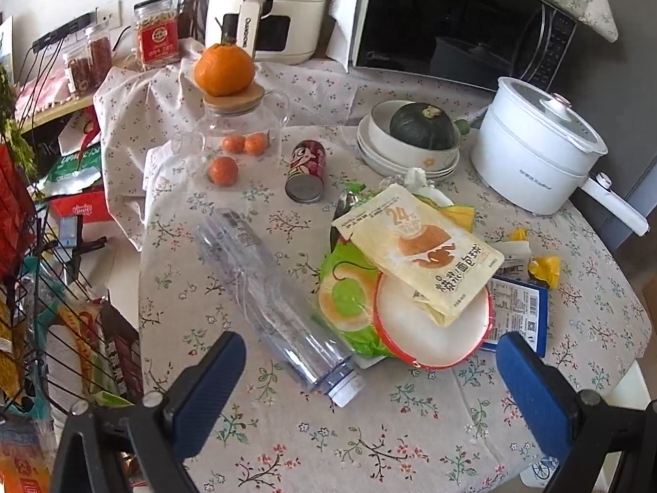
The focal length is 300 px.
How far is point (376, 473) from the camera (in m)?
0.214
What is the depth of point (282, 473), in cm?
19.8
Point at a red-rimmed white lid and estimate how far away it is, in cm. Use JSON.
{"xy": [429, 329], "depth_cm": 26.2}
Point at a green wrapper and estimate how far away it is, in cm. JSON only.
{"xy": [342, 294], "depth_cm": 28.8}
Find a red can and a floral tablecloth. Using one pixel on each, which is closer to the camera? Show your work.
Red can: pixel (308, 170), depth ≈ 36.5 cm
Floral tablecloth: pixel (344, 470), depth ≈ 21.2 cm
Comparison: 21.2 < 36.5
Closer to the camera: floral tablecloth
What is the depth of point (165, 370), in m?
0.225
